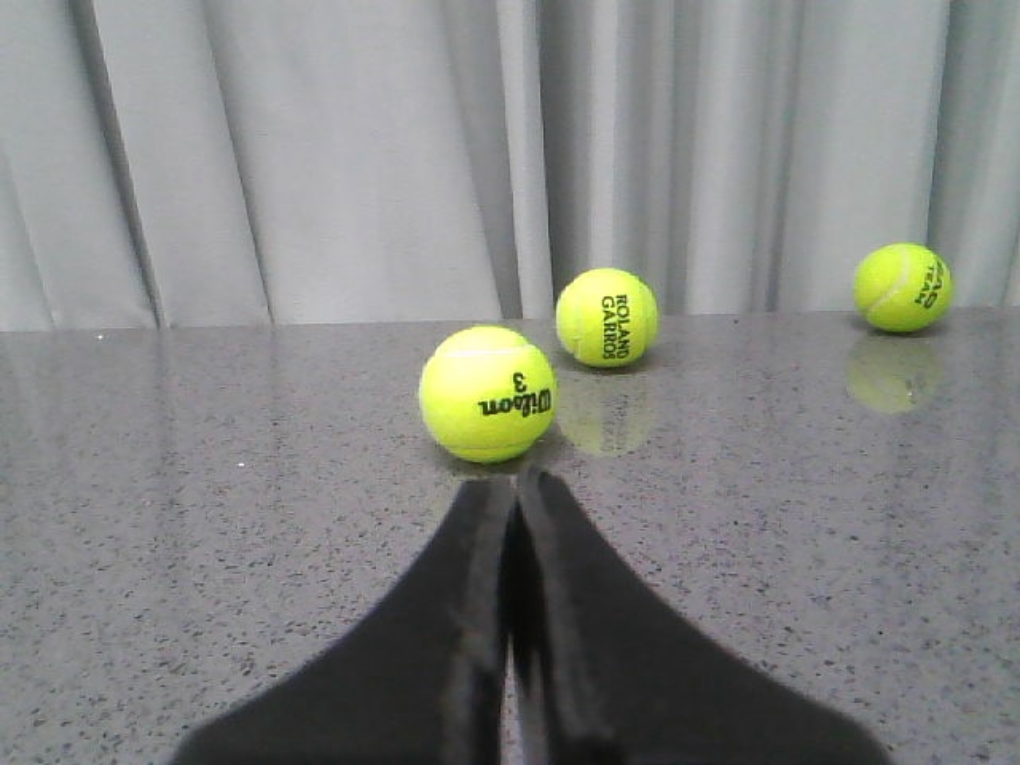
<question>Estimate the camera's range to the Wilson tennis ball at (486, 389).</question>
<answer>36.3 centimetres</answer>
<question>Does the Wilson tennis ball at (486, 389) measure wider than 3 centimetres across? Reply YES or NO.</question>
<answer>YES</answer>
